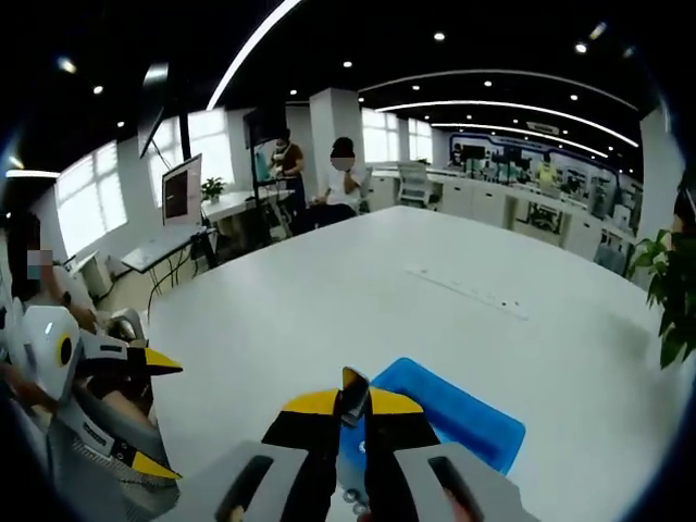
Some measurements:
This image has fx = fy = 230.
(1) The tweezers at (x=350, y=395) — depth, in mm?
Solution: 97 millimeters.
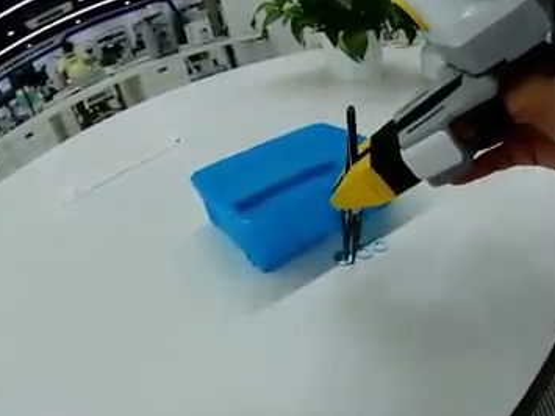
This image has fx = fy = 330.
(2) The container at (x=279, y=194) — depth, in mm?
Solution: 341 millimeters.
